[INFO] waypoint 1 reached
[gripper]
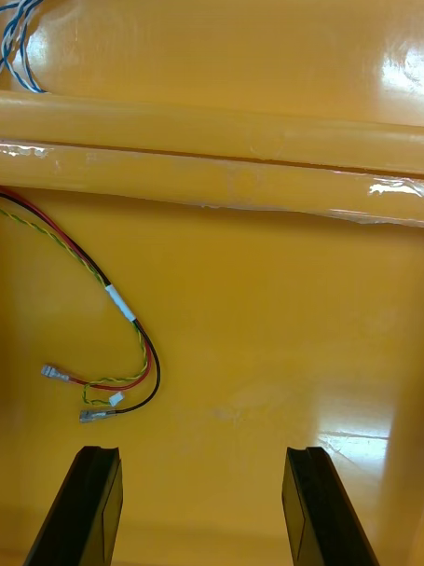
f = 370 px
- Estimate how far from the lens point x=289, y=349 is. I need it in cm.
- Roughly 21.6 centimeters.
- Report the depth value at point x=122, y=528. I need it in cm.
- Roughly 25.8 centimeters.
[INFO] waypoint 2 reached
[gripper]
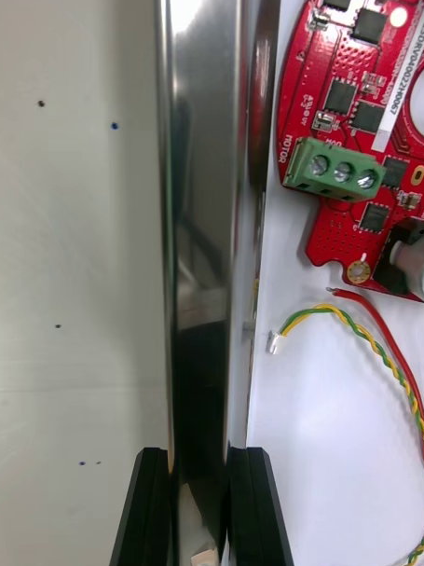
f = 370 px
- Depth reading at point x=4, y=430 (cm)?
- Roughly 13.1 centimeters.
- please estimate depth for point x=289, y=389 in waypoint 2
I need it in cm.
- Roughly 13.8 centimeters.
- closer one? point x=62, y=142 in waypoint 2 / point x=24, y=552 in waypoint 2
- Point x=62, y=142 in waypoint 2.
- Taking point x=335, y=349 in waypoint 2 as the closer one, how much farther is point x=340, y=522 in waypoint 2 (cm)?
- Roughly 3.5 centimeters.
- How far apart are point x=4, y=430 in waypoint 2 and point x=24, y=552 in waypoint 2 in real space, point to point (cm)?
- Roughly 6.7 centimeters.
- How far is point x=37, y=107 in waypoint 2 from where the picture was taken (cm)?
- Roughly 9.4 centimeters.
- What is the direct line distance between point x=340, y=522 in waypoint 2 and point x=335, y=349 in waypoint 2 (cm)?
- Roughly 9.4 centimeters.
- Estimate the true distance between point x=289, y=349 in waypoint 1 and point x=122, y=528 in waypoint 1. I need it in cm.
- Roughly 17.8 centimeters.
